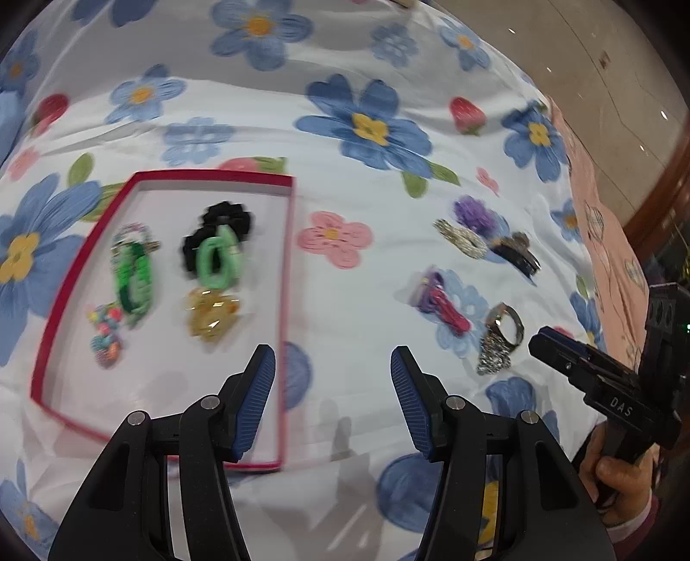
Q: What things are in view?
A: A red-rimmed white tray, green loops, a black scrunchie-like item, a shiny gold item, colorful beads, a purple fluffy item, a silvery ring-shaped item, other small accessories, a floral cloth, black grippers and a hand.
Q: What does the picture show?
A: Black gripper fingers are over a flowered cloth with a red-rimmed white tray and small, colorful accessories, while a hand holds another black gripper at the right.
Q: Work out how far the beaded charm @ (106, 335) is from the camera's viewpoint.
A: About 15.4 cm.
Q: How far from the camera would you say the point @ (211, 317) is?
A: Roughly 17.8 cm from the viewpoint.
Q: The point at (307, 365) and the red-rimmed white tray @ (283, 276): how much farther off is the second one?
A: My estimate is 4.2 cm.
